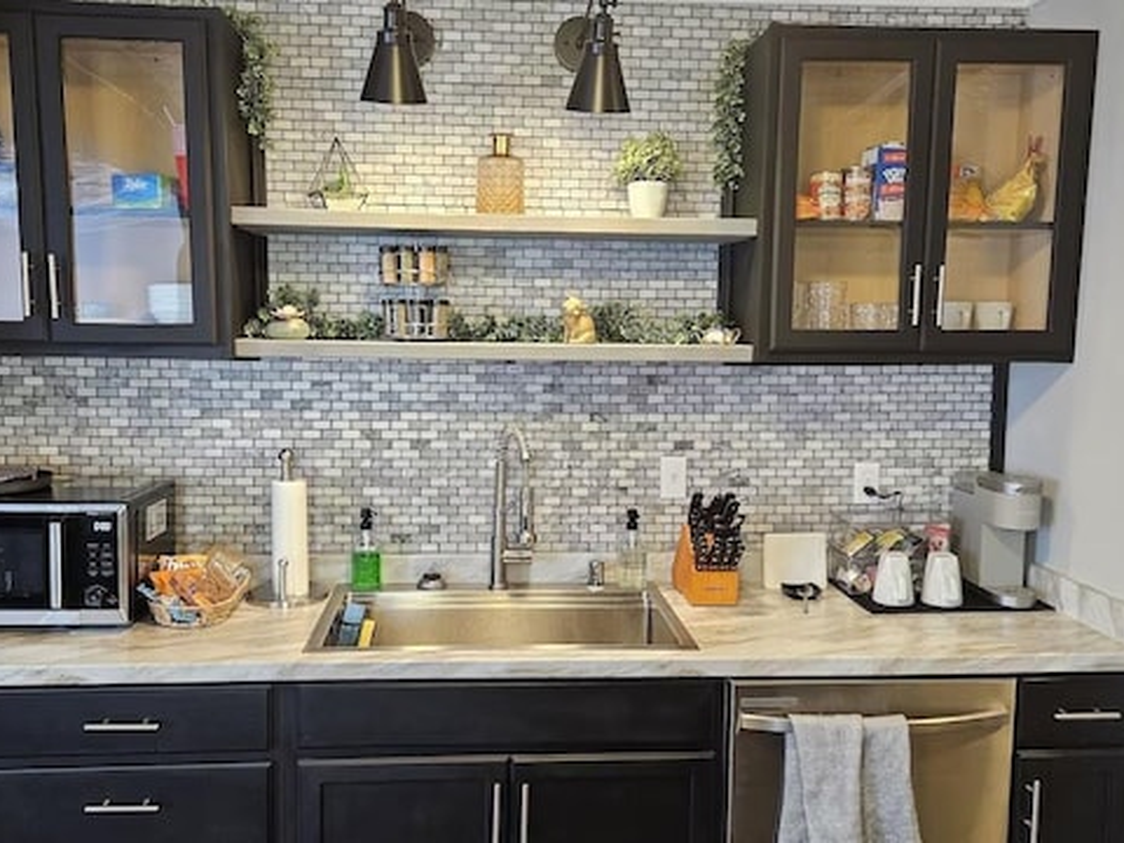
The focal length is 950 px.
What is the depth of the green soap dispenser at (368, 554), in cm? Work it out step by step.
Opposite edges: (366, 506), (366, 592)
True span ≈ 22.8 cm
Span in the image = 592 − 506 = 86 px
Depth = focal length × true span / span in the image = 950 × 22.8 / 86 = 251.9 cm
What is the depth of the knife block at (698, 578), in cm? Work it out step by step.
Opposite edges: (675, 549), (738, 603)
True span ≈ 20.9 cm
Span in the image = √((738 − 675)² + (603 − 549)²) = 83 px
Depth = focal length × true span / span in the image = 950 × 20.9 / 83 = 239.2 cm
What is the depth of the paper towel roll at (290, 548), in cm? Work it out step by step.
Opposite edges: (288, 479), (292, 602)
True span ≈ 31.3 cm
Span in the image = √((292 − 288)² + (602 − 479)²) = 123 px
Depth = focal length × true span / span in the image = 950 × 31.3 / 123 = 241.7 cm
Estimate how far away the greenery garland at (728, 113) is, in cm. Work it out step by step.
Opposite edges: (733, 39), (724, 189)
True span ≈ 38.3 cm
Span in the image = √((733 − 724)² + (189 − 39)²) = 150 px
Depth = focal length × true span / span in the image = 950 × 38.3 / 150 = 242.6 cm
